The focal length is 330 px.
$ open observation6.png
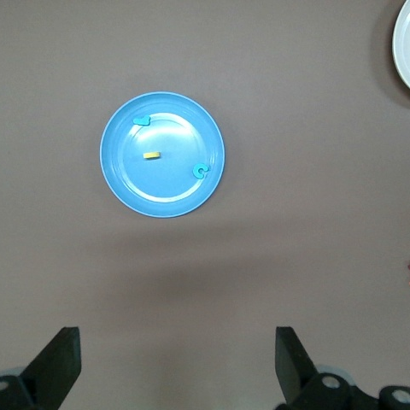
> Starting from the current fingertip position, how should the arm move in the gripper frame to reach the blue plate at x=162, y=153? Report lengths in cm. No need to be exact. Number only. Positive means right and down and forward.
(-5, -12, +39)
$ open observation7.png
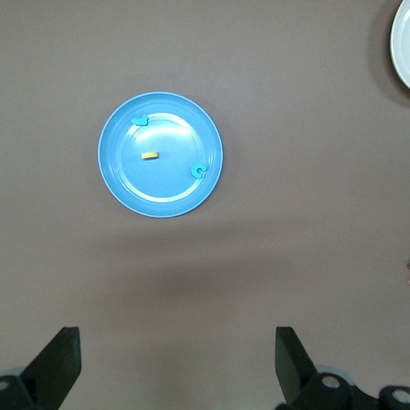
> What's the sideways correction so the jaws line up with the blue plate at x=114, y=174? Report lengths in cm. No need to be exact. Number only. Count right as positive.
-13
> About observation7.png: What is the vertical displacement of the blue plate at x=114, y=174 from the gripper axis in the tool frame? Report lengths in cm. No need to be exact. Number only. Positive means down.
-8
